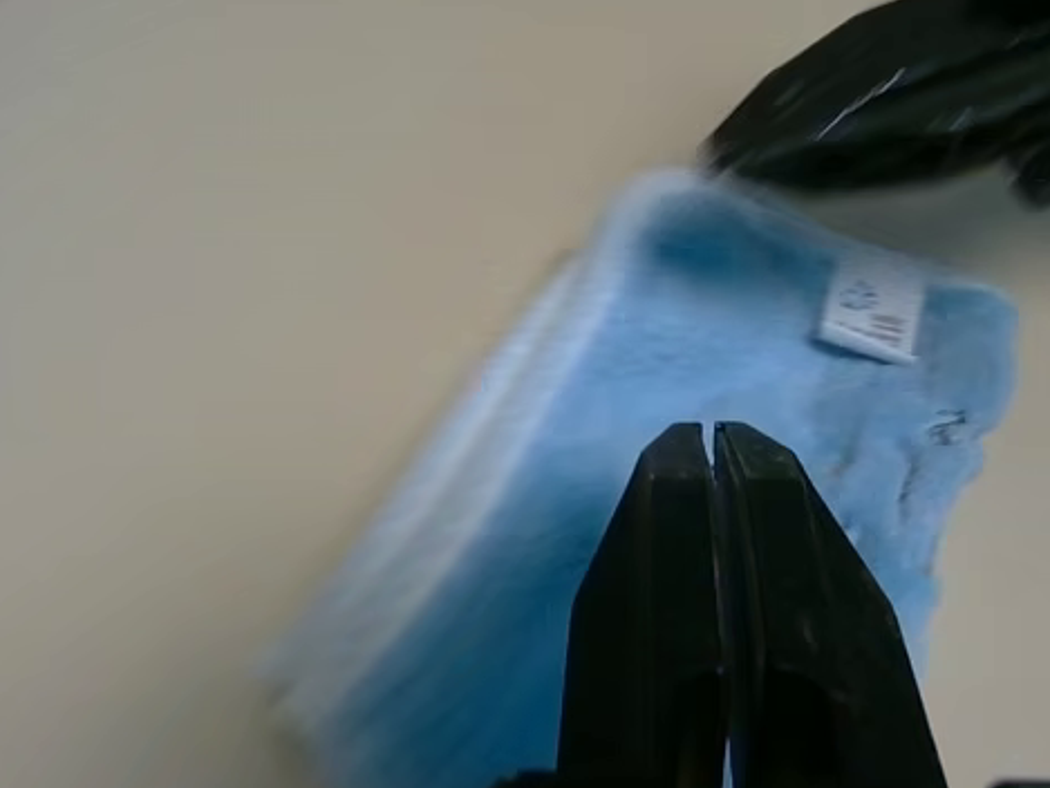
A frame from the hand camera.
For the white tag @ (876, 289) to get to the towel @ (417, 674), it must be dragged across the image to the left.
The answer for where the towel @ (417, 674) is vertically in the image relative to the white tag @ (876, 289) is down.
